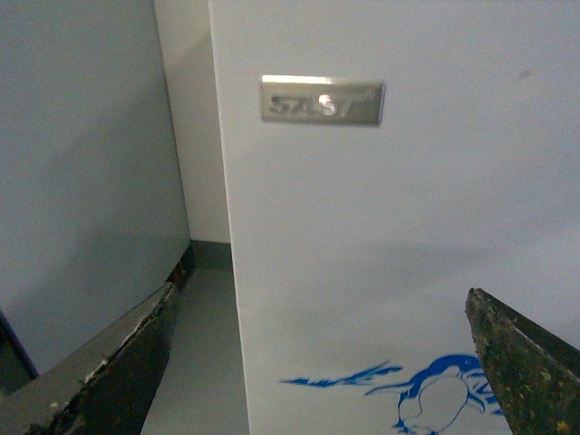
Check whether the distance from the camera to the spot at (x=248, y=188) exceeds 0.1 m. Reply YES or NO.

YES.

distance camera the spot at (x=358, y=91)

0.210 m, roughly.

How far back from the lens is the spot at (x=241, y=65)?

About 0.212 m from the camera.

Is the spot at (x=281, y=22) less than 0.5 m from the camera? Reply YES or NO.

YES.

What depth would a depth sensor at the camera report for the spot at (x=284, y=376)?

About 0.346 m from the camera.

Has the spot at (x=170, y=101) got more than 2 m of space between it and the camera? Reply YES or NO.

NO.

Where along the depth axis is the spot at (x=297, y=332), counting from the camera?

Around 0.317 m.

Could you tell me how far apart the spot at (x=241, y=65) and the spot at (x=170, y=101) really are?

Roughly 0.723 m.

